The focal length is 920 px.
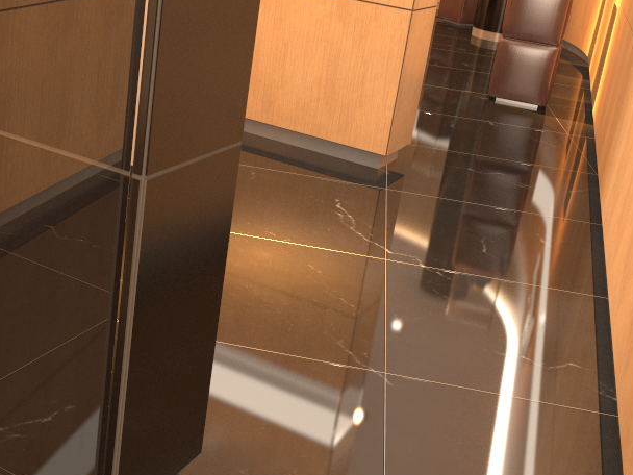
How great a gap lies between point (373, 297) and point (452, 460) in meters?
1.05

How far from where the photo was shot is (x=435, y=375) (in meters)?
3.23

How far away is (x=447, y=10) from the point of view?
11.7m

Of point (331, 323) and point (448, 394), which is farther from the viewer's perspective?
point (331, 323)

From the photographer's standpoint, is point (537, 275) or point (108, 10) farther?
point (537, 275)

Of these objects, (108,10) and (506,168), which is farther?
(506,168)

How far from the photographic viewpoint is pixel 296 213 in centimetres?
449

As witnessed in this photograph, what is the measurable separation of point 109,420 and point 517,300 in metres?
2.27

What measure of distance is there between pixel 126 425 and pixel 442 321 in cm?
180

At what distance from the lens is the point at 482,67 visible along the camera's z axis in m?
9.04

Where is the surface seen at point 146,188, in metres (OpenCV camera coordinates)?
(-0.35, -0.10, 1.87)

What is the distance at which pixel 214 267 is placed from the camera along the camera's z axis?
2.26 m

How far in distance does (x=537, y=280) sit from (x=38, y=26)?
317cm

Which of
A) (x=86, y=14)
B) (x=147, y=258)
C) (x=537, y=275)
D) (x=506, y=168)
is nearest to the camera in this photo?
(x=86, y=14)

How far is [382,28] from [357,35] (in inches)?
6.1

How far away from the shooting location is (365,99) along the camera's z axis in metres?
5.22

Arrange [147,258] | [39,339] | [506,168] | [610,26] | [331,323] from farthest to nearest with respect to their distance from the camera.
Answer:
[610,26] → [506,168] → [331,323] → [147,258] → [39,339]

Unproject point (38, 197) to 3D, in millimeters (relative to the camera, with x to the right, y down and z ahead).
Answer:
(-460, -65, 1496)

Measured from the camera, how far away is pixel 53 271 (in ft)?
5.31

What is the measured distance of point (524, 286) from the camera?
13.4 ft

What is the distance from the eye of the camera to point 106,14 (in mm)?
1572

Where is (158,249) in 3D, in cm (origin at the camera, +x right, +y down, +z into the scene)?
(-34, 3, 199)

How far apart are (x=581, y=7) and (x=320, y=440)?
889cm
